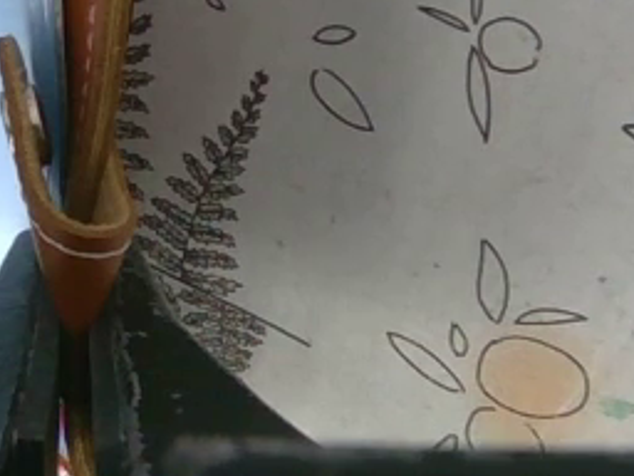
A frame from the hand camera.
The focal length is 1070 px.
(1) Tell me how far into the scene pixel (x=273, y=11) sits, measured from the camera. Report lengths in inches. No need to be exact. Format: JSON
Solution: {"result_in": 5}
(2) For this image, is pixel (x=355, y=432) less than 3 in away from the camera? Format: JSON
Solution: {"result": false}
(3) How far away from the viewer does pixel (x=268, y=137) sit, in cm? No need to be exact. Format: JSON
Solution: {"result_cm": 14}
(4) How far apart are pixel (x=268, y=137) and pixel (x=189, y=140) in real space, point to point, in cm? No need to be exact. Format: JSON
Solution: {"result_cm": 1}
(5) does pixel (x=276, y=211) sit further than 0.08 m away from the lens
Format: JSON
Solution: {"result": true}
